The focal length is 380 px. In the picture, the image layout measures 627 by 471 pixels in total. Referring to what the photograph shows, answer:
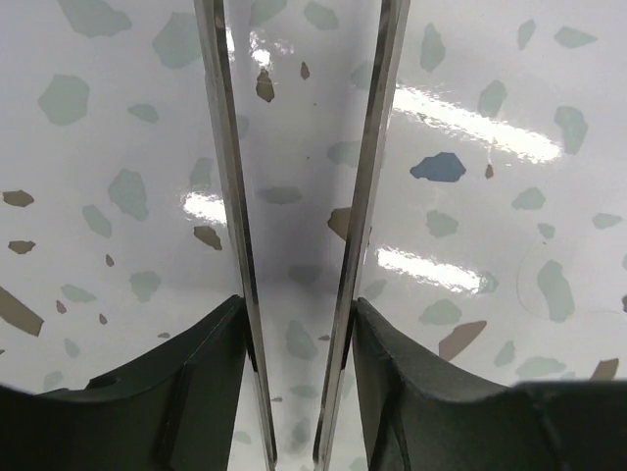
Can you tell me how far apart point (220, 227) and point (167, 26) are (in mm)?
69

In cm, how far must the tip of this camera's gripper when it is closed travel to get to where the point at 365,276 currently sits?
3.0

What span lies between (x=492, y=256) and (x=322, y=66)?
0.10 m

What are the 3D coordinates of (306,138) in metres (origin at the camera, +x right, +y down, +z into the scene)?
(-0.005, -0.035, 0.135)

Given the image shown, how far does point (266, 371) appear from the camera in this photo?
0.571 ft

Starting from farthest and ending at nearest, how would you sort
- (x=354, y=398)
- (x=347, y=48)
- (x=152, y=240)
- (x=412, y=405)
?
(x=354, y=398), (x=152, y=240), (x=347, y=48), (x=412, y=405)

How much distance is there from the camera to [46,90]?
128 mm

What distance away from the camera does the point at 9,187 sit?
141mm

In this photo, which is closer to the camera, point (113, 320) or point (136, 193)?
point (136, 193)

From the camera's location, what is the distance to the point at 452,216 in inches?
5.77

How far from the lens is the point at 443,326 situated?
166 millimetres

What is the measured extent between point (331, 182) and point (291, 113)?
2.8 centimetres

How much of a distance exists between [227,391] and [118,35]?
11.7 centimetres

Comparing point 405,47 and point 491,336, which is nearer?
point 405,47

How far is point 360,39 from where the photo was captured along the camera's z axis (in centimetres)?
12.3

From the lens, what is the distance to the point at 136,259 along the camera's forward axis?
152 millimetres

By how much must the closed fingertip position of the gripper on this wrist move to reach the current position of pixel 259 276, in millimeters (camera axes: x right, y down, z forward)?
(-17, -9, 7)

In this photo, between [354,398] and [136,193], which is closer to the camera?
[136,193]

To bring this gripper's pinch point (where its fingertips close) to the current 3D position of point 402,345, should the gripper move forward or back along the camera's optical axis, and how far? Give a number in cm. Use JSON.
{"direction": "back", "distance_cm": 5.5}

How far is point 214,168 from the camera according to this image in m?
0.14

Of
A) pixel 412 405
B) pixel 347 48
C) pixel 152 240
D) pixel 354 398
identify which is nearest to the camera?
pixel 412 405

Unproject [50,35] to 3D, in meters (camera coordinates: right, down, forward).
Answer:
(-0.087, -0.065, 0.122)

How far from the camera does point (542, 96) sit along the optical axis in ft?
0.43

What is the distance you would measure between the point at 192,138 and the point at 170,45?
0.098ft

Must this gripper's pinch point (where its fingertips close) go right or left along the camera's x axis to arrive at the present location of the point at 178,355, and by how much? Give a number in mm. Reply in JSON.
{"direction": "left", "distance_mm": 24}

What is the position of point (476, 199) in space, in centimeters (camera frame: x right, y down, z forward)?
(5.9, -1.5, 14.4)

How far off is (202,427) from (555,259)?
0.14 m
